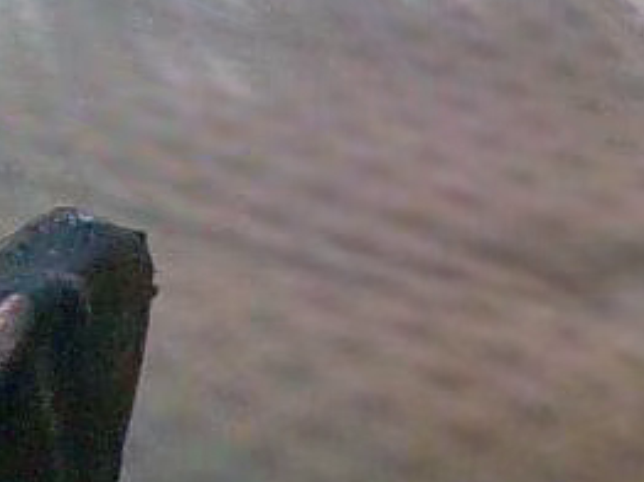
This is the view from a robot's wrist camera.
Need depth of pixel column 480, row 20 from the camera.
Depth: 353 mm.
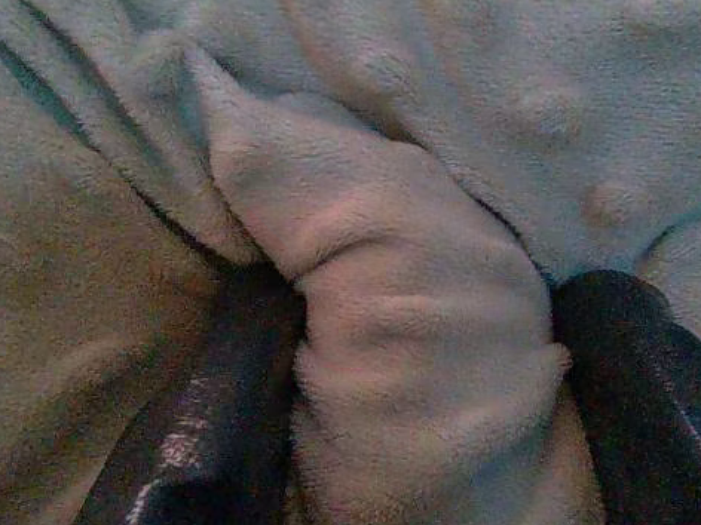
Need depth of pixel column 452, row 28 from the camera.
Depth: 82 mm.
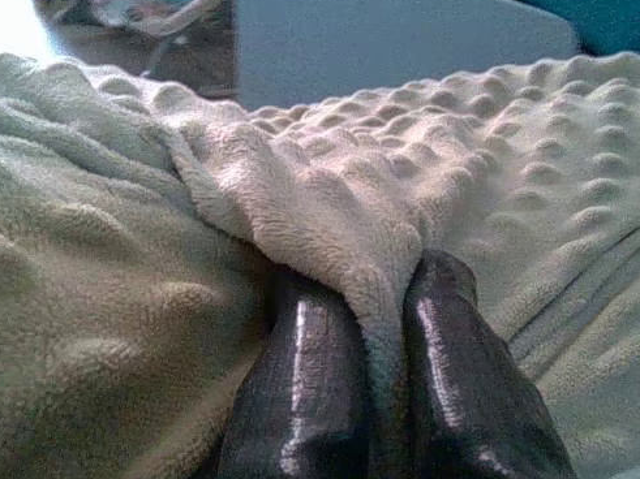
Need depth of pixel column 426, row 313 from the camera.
Depth: 72 mm.
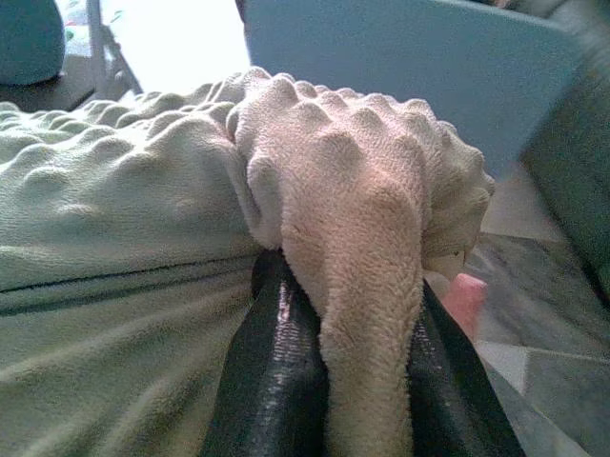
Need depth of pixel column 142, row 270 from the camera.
Depth: 97 mm.
